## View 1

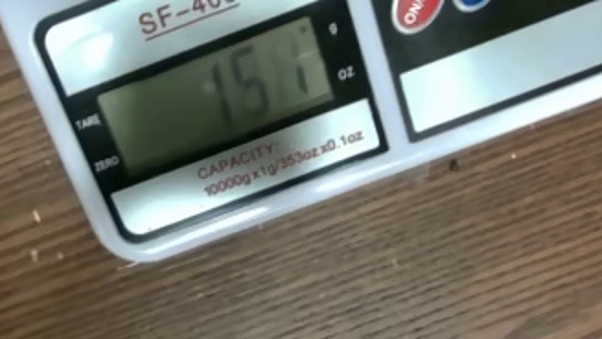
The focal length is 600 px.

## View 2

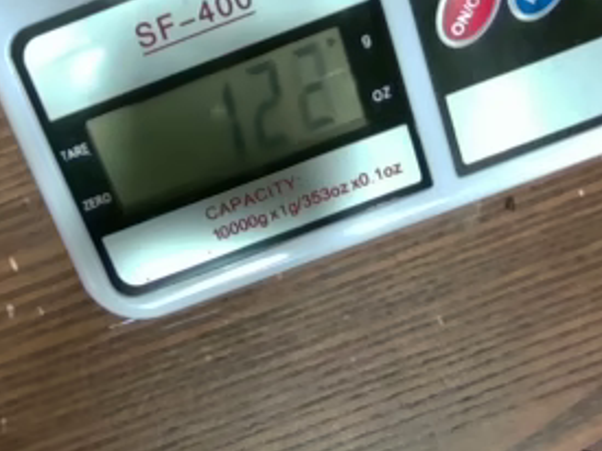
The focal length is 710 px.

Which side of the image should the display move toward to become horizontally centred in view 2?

right

